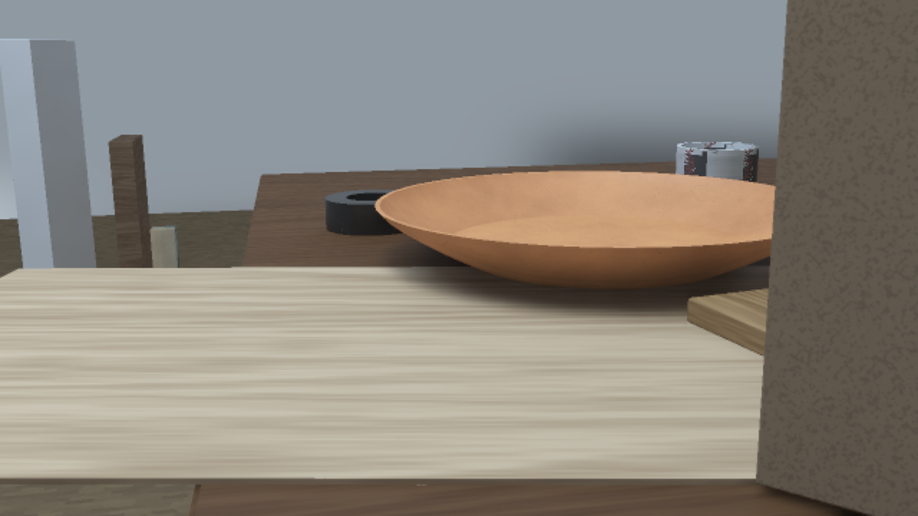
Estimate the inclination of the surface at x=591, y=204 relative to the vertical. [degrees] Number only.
61
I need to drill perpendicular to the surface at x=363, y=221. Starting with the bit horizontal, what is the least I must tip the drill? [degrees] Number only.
0
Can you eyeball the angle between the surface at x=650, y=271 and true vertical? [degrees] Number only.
60
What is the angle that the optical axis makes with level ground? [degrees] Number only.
13
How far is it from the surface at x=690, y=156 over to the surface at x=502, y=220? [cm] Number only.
22.9
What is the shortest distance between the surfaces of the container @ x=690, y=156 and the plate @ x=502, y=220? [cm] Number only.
14.0
